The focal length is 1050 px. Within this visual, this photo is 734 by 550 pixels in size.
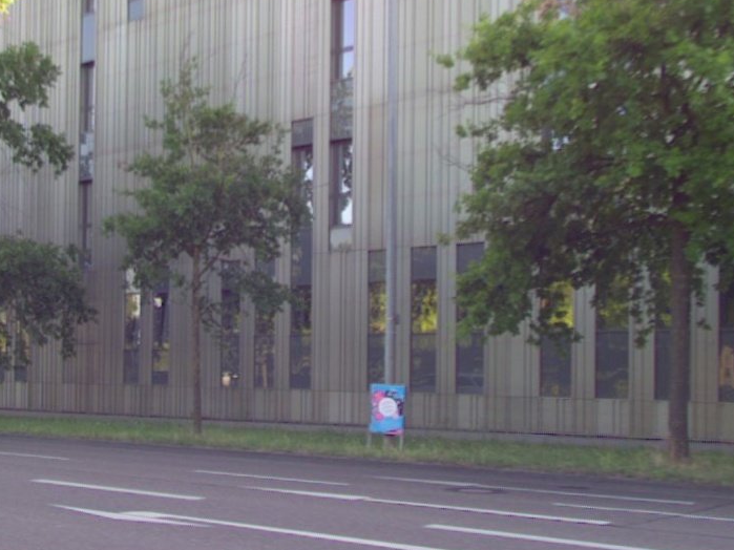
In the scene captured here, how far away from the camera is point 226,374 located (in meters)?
30.5

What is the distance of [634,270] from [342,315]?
32.4 ft

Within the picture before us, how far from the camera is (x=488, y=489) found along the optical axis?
1481 cm

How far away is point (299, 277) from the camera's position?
96.8ft

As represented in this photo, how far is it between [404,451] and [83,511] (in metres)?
8.79

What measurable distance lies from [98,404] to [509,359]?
47.7 ft

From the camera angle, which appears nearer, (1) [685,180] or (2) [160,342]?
(1) [685,180]

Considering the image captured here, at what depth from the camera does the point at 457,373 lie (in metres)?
26.5

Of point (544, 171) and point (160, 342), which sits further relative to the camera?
point (160, 342)

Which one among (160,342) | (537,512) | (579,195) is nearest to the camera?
(537,512)

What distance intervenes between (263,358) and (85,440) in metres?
8.41

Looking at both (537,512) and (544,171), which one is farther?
(544,171)

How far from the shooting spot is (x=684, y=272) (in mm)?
20958

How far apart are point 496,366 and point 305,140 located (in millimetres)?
8442

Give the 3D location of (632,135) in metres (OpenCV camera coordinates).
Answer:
(3.55, -1.82, 15.19)

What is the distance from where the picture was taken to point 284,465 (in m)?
18.7

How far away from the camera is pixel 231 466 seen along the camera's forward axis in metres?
17.8

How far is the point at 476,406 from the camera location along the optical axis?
2615cm

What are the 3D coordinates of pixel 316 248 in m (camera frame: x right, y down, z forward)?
(-1.44, -0.71, 28.99)

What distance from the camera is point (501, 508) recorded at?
12434 millimetres

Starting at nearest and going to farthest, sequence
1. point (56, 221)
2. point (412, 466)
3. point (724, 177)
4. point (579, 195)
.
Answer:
point (724, 177)
point (579, 195)
point (412, 466)
point (56, 221)

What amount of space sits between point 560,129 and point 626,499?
5553 mm

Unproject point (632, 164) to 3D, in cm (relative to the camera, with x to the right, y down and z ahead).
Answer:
(355, -145, 1513)
